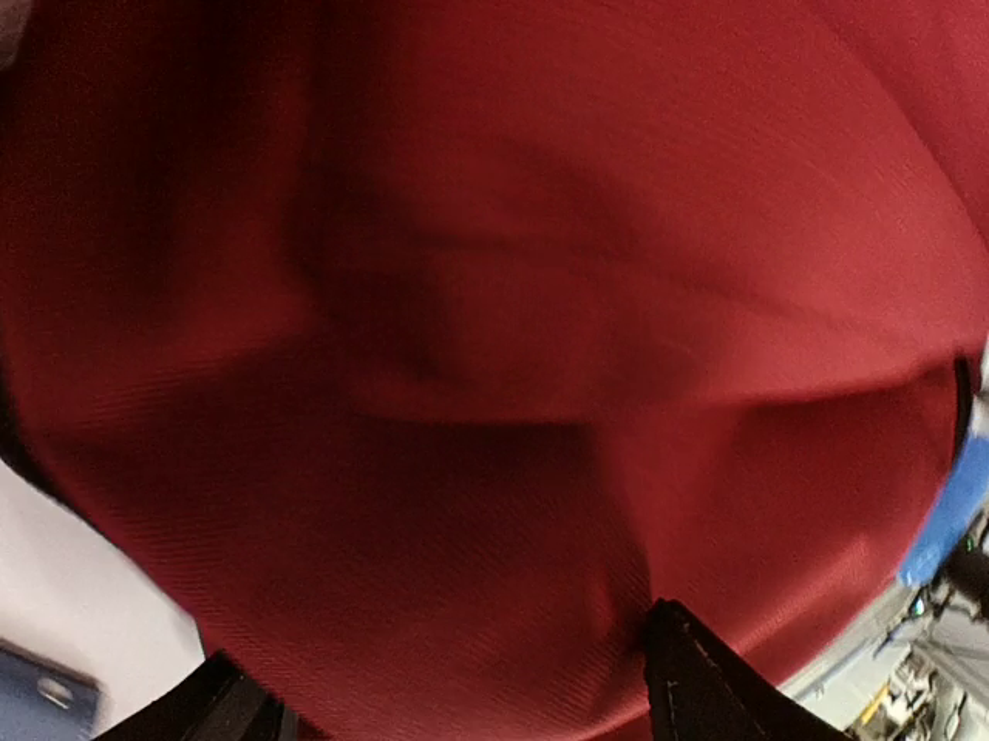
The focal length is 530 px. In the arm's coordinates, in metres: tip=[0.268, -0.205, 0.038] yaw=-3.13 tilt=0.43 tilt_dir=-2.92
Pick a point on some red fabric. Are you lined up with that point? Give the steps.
Red fabric: pixel (448, 332)
Going straight down, the gripper lands at: (483, 626)
Error right in the image ≈ 0.003 m
Error up in the image ≈ 0.055 m
Image right, in the arm's axes = (cos(yaw), sin(yaw)) = (cos(-3.13), sin(-3.13)) = (-1.000, -0.012)
Image up, in the arm's axes = (-sin(yaw), cos(yaw)) = (0.012, -1.000)
Move = error right · image right + error up · image up = 0.003 · (-1.000, -0.012) + 0.055 · (0.012, -1.000) = (-0.002, -0.055) m
Target = tip + move = (0.268, -0.205) + (-0.002, -0.055) = (0.266, -0.260) m
Distance to move = √((-0.002)² + (-0.055)²) = 0.055 m
Lined up (within 0.02 m)? 0.055 ≥ 0.02, so no
